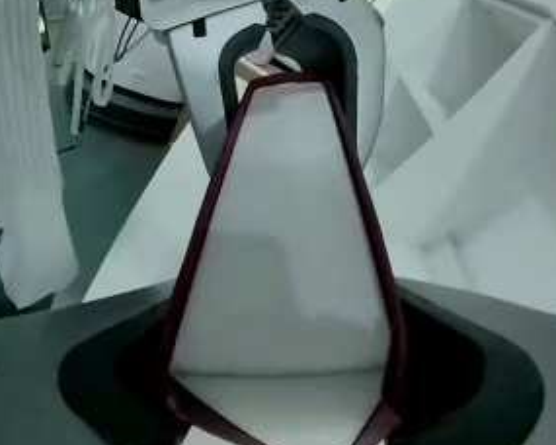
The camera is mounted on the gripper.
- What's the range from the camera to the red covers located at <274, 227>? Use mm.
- It's roughly 105 millimetres from the lens.
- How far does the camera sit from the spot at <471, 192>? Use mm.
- I'd estimate 514 millimetres.
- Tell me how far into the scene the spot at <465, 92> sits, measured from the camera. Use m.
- Somewhere near 0.61 metres.
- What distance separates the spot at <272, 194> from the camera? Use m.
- Somewhere near 0.11 metres.
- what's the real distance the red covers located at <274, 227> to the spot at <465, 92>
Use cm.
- About 76 centimetres apart.
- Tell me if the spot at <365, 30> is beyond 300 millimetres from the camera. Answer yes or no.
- no
